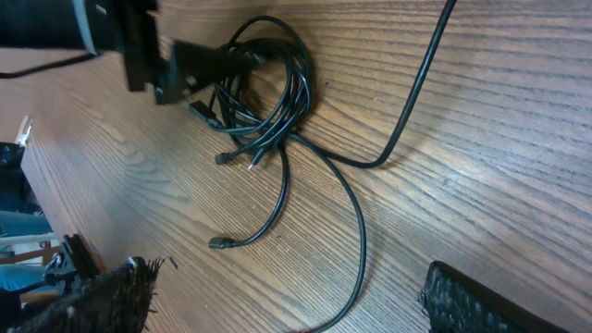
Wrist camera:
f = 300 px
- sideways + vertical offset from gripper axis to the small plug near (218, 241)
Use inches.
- left: 3.1 in; down: 5.1 in
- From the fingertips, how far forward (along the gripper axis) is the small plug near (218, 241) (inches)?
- approx. 7.0 in
